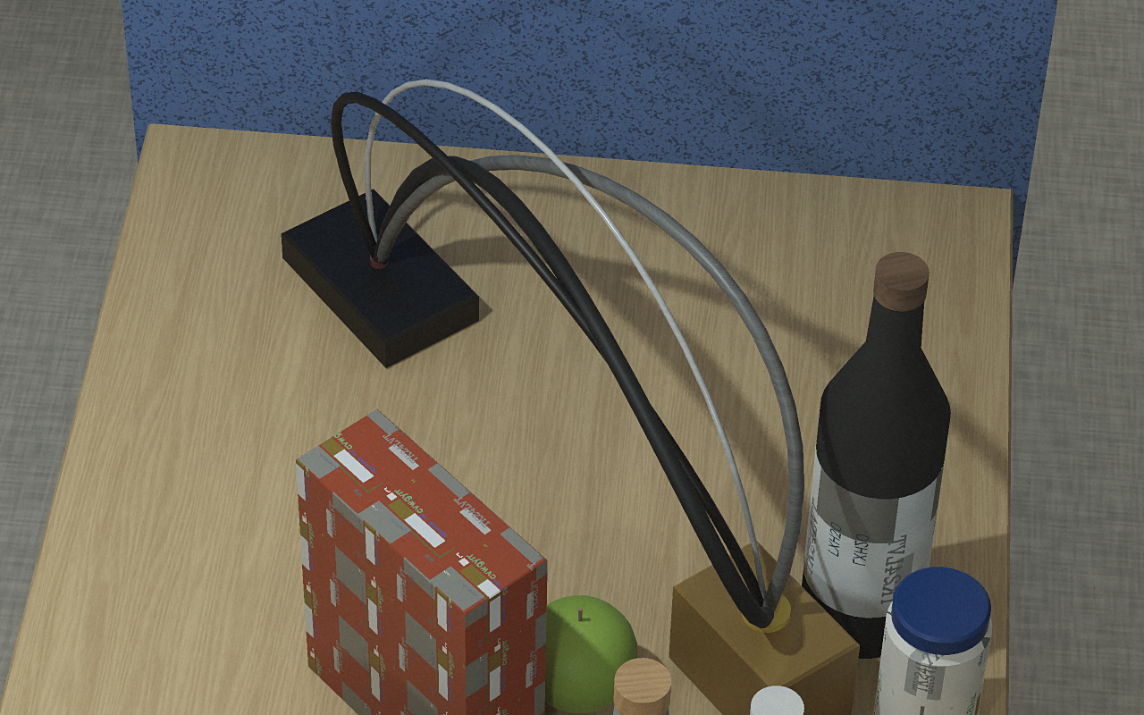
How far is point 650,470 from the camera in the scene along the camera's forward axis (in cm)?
225.0

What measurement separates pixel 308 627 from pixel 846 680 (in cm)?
32.4

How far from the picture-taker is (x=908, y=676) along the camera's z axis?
2.042 metres

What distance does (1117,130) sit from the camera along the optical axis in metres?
3.394

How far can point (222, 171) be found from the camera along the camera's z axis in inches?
95.75

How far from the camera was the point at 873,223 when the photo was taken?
2.408 meters

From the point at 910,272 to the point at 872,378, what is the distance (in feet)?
0.247

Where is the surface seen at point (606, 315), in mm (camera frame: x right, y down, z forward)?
(23, -28, 2343)

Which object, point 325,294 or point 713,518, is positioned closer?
point 713,518

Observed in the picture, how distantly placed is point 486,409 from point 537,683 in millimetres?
304

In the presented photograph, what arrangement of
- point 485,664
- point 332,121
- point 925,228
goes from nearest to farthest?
point 485,664
point 332,121
point 925,228

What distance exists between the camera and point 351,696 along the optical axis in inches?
82.91

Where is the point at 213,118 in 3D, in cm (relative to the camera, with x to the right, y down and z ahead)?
(-25.1, -16.8, 245.4)

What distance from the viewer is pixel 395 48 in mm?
2390

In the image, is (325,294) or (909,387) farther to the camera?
(325,294)

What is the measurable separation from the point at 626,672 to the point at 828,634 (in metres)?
0.254

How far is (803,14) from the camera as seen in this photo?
2335 millimetres
